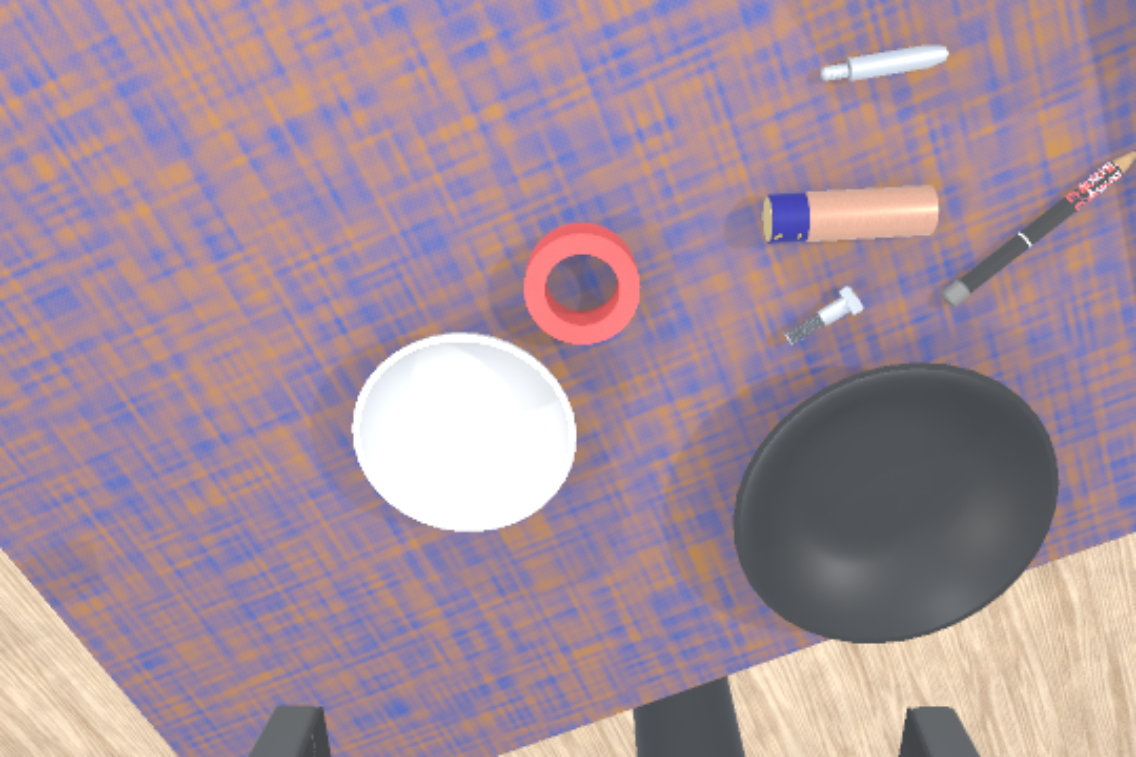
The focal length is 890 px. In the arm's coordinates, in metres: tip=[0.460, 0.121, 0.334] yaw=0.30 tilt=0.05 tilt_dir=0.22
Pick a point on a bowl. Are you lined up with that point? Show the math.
Bowl: at (463, 432)
Spot straight below the gripper: (589, 266)
Offset right in the picture ≈ -0.060 m
Offset up in the picture ≈ -0.079 m
Picture right, in the arm's axes = (cos(yaw), sin(yaw)) = (cos(0.30), sin(0.30)) = (0.955, 0.296)
Picture up, in the arm's axes = (-sin(yaw), cos(yaw)) = (-0.296, 0.955)
Move = offset right × picture right + offset up × picture up = -0.060 × (0.955, 0.296) + (-0.079) × (-0.296, 0.955) = (-0.034, -0.093) m
Goal = tip + move = (0.460, 0.121) + (-0.034, -0.093) = (0.426, 0.028) m
Length of the move = √((-0.034)² + (-0.093)²) = 0.099 m
Lined up (within 0.02 m)? 0.099 ≥ 0.02, so no
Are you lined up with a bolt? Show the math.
Bolt: at (827, 314)
Spot straight below the gripper: (589, 266)
Offset right in the picture ≈ 0.107 m
Offset up in the picture ≈ -0.020 m
Picture right, in the arm's axes = (cos(yaw), sin(yaw)) = (cos(0.30), sin(0.30)) = (0.955, 0.296)
Picture up, in the arm's axes = (-sin(yaw), cos(yaw)) = (-0.296, 0.955)
Move = offset right × picture right + offset up × picture up = 0.107 × (0.955, 0.296) + (-0.020) × (-0.296, 0.955) = (0.108, 0.013) m
Goal = tip + move = (0.460, 0.121) + (0.108, 0.013) = (0.568, 0.134) m
Length of the move = √(0.108² + 0.013²) = 0.109 m
Lined up (within 0.02 m)? 0.109 ≥ 0.02, so no
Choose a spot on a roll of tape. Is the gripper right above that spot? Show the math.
Roll of tape: at (571, 318)
Spot straight below the gripper: (589, 266)
Offset right in the picture ≈ -0.008 m
Offset up in the picture ≈ -0.020 m
Picture right, in the arm's axes = (cos(yaw), sin(yaw)) = (cos(0.30), sin(0.30)) = (0.955, 0.296)
Picture up, in the arm's axes = (-sin(yaw), cos(yaw)) = (-0.296, 0.955)
Move = offset right × picture right + offset up × picture up = -0.008 × (0.955, 0.296) + (-0.020) × (-0.296, 0.955) = (-0.002, -0.021) m
Goal = tip + move = (0.460, 0.121) + (-0.002, -0.021) = (0.458, 0.100) m
Length of the move = √((-0.002)² + (-0.021)²) = 0.021 m
Lined up (within 0.02 m)? 0.021 ≥ 0.02, so no
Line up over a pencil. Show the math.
Pencil: at (1038, 228)
Spot straight below the gripper: (589, 266)
Offset right in the picture ≈ 0.196 m
Offset up in the picture ≈ 0.018 m
Picture right, in the arm's axes = (cos(yaw), sin(yaw)) = (cos(0.30), sin(0.30)) = (0.955, 0.296)
Picture up, in the arm's axes = (-sin(yaw), cos(yaw)) = (-0.296, 0.955)
Move = offset right × picture right + offset up × picture up = 0.196 × (0.955, 0.296) + 0.018 × (-0.296, 0.955) = (0.182, 0.075) m
Goal = tip + move = (0.460, 0.121) + (0.182, 0.075) = (0.642, 0.196) m
Length of the move = √(0.182² + 0.075²) = 0.197 m
Lined up already (within 0.02 m)? 0.197 ≥ 0.02, so no
